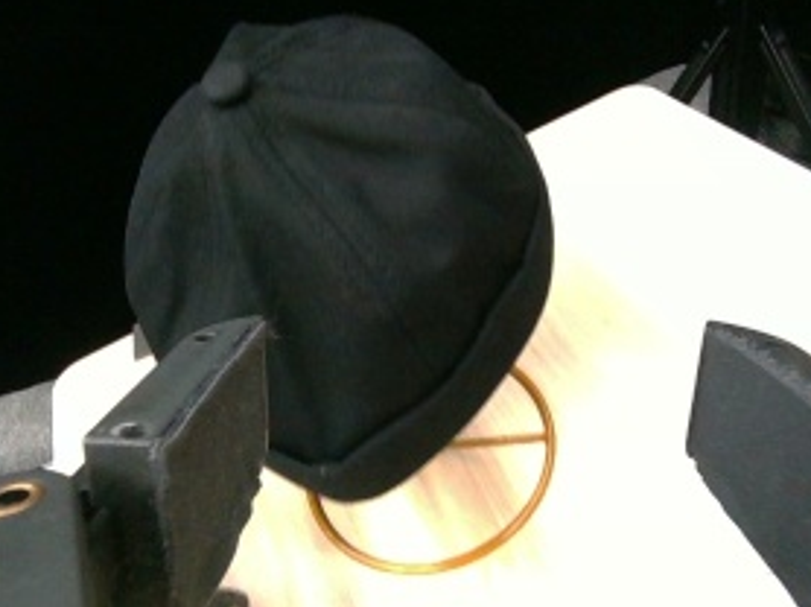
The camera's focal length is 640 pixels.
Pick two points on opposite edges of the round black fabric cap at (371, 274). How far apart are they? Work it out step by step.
True size ≈ 15.5 cm
Edges: (167, 119), (504, 375)
Size in the image = sqrt((504 - 167)^2 + (375 - 119)^2) = 423 px
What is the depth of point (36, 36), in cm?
89.2
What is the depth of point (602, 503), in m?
0.344
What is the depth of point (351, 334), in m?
0.203
